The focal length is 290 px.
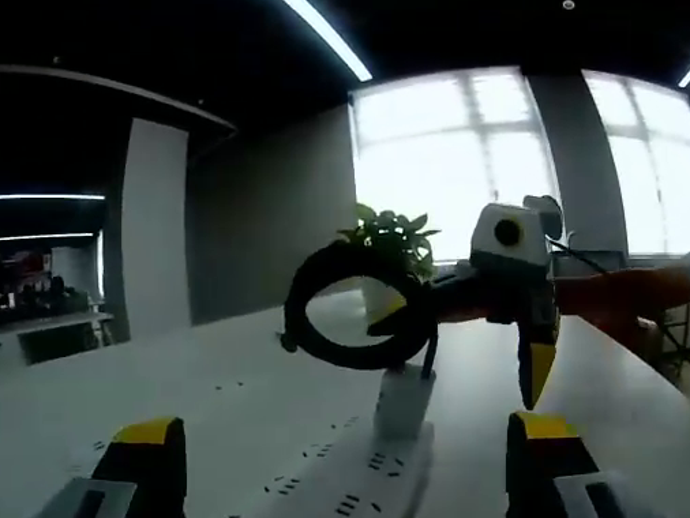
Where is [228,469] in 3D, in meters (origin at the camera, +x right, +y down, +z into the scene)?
(-0.098, 0.173, 0.179)

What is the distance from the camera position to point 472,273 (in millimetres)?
259

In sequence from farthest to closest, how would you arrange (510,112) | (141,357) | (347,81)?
(347,81) > (510,112) > (141,357)

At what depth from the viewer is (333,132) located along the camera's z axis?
2591mm

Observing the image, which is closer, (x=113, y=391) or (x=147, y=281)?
(x=113, y=391)

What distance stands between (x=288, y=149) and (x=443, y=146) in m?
1.54

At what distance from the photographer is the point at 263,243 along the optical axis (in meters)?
2.94

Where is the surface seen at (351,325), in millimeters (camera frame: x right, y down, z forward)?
(17, 183, 788)

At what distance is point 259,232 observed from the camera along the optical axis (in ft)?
9.71

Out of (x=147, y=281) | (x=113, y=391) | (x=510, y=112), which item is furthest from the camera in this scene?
(x=147, y=281)

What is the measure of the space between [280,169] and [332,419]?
2871 mm

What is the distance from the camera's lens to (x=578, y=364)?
298 mm

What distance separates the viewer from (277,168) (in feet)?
9.39

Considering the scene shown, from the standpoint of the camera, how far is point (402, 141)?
7.652 ft

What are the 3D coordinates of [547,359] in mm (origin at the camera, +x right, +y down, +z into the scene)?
(152, 70, 167)

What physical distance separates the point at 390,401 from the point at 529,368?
108 mm

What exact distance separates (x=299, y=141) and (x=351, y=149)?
60.0 cm

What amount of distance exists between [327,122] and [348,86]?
0.44 meters

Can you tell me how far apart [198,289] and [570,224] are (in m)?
4.10

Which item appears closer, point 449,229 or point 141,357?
point 141,357

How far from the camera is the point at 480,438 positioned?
0.658 feet

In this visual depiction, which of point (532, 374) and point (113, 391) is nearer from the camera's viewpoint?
point (532, 374)

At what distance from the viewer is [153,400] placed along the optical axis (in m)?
0.30
